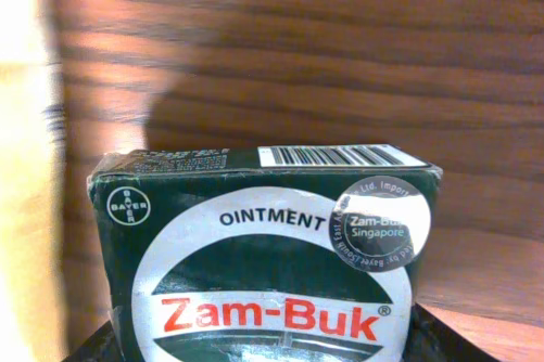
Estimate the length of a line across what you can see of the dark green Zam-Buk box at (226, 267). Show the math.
Real size ~ 6.0 cm
Endpoints: (105, 267), (417, 267)
Size in the image = 417 - 105 = 312 px
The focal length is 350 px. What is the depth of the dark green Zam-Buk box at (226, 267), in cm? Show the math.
Distance from the camera = focal length * real size / size in the image = 350 * 6.0 / 312 = 6.7 cm
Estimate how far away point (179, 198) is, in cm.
6.3
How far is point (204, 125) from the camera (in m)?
0.085
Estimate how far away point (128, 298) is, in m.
0.069
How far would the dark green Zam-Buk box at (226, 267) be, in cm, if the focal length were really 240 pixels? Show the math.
Distance from the camera = focal length * real size / size in the image = 240 * 6.0 / 312 = 4.6 cm
